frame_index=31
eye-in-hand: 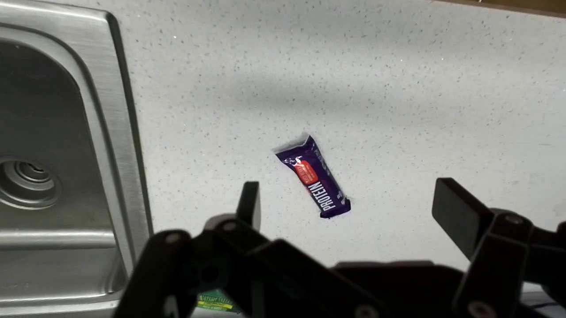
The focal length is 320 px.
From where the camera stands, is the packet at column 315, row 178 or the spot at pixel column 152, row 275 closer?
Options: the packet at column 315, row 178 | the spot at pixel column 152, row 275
the spot at pixel column 152, row 275
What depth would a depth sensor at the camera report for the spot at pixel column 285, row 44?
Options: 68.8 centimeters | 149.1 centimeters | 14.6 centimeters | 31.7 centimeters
31.7 centimeters
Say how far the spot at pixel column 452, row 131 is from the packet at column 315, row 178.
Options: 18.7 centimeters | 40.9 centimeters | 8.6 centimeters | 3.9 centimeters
18.7 centimeters
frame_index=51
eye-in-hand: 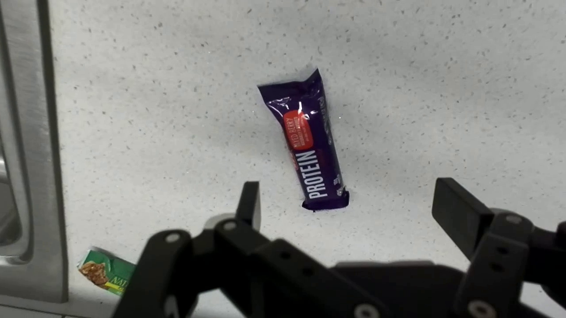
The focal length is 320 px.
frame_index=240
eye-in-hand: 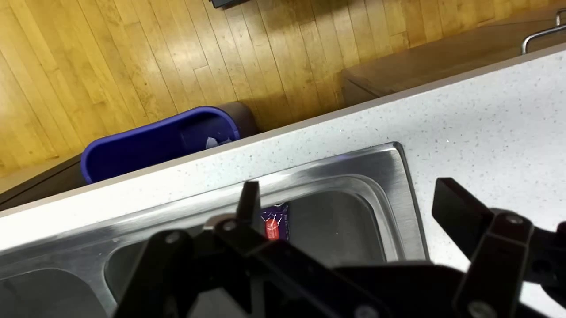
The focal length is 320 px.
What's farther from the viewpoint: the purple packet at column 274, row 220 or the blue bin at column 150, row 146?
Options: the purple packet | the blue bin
the blue bin
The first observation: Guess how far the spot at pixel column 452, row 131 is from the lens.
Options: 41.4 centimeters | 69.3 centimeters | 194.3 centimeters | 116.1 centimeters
41.4 centimeters
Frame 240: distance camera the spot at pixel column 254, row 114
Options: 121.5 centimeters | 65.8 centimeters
121.5 centimeters
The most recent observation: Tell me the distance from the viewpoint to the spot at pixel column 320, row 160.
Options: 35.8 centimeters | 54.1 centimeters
35.8 centimeters
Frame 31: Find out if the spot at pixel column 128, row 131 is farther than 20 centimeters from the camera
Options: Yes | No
Yes
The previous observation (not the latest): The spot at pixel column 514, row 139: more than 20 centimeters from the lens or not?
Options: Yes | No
Yes
